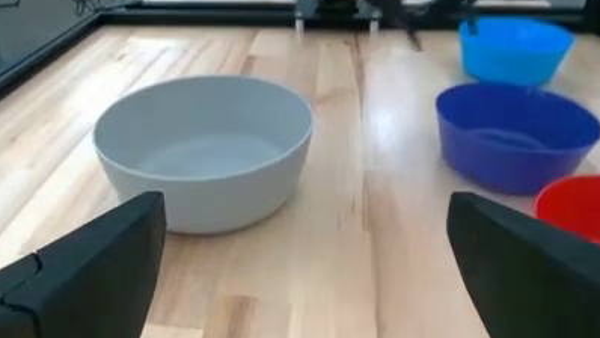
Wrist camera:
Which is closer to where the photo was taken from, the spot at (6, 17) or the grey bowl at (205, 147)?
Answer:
It looks like the grey bowl at (205, 147) is nearer.
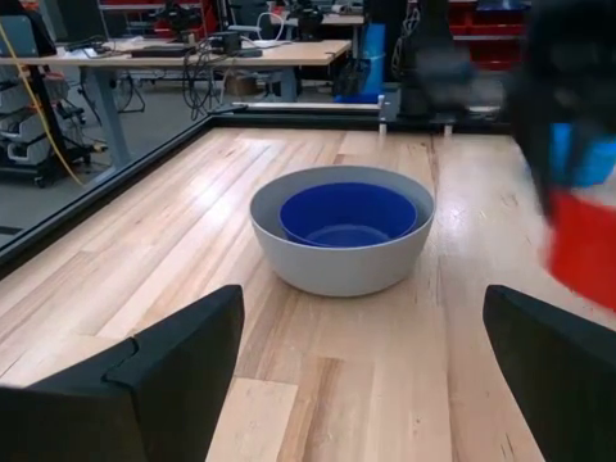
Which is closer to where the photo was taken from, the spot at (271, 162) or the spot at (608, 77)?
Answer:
It looks like the spot at (608, 77) is nearer.
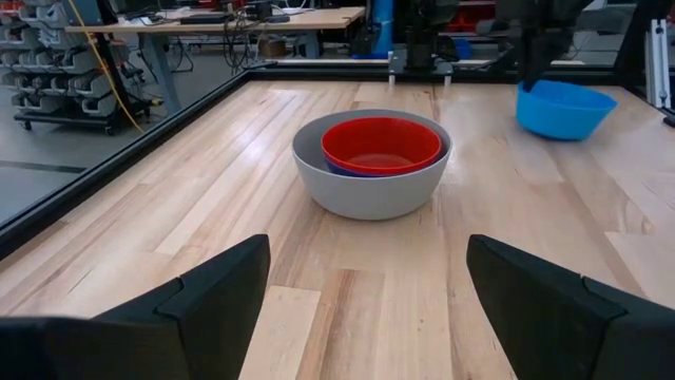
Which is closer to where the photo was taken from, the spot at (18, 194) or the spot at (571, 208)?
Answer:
It looks like the spot at (571, 208) is nearer.
